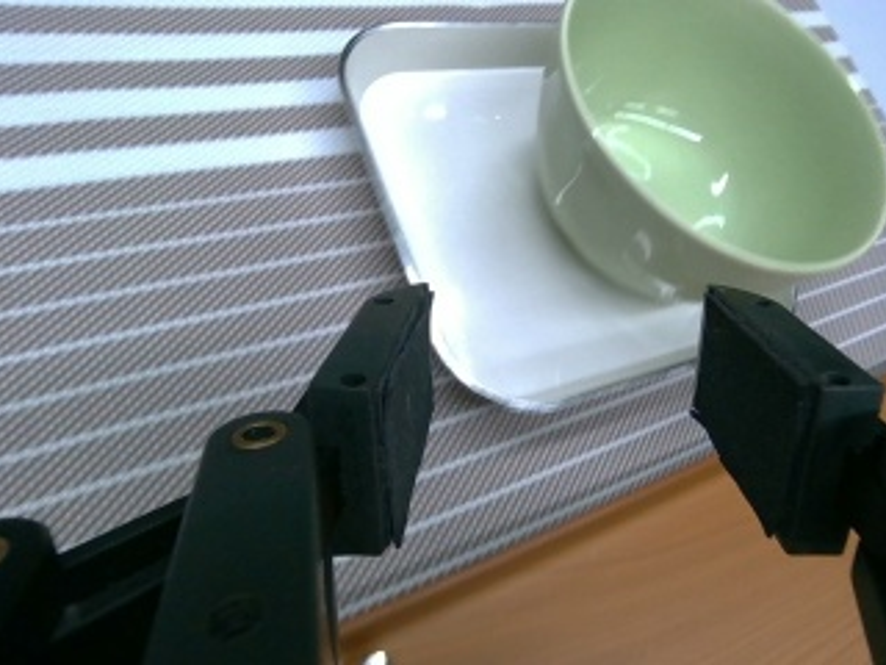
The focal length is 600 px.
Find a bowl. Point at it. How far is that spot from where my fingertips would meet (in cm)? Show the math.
Where the fingertips would meet: at (579, 343), depth ≈ 11.2 cm
Bowl: at (715, 159), depth ≈ 24.6 cm
Ahead = object depth - fingertip depth = 24.6 - 11.2 = 13.4 cm
Right of the fingertips ≈ 6.8 cm
Down from the fingertips ≈ -7.3 cm
Distance = sqrt(ahead^2 + right^2 + down^2) = sqrt(13.4^2 + 6.8^2 + (-7.3)^2) = 16.7 cm
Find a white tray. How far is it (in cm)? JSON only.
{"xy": [544, 336], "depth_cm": 20.4}
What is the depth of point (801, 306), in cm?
25.4
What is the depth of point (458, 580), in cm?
15.1
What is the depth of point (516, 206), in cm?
22.1
